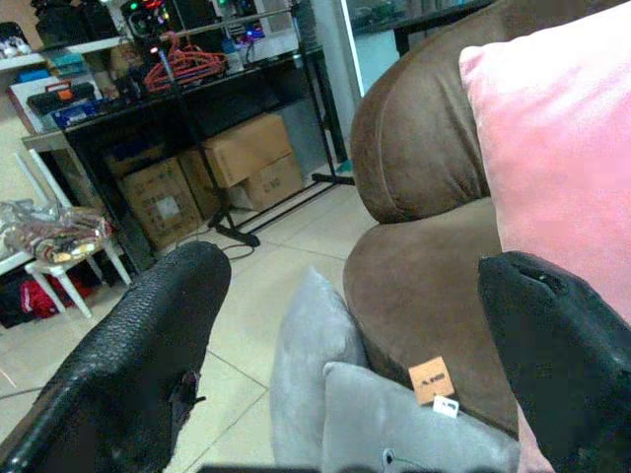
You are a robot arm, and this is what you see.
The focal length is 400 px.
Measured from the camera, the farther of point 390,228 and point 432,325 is point 390,228.
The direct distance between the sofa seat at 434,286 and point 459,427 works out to 7.8 inches.
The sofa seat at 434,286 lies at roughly 22.2 inches from the camera.
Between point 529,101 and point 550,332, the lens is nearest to point 550,332.
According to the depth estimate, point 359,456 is 18.4 inches from the camera.
